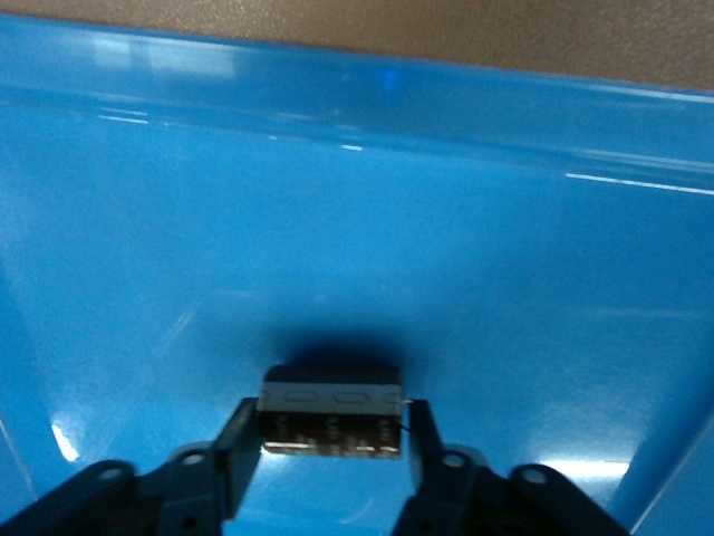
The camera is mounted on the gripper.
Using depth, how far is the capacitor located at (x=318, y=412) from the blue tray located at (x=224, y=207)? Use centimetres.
about 7.2 centimetres

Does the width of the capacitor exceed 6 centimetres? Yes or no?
no

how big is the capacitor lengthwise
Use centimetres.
about 4.7 centimetres

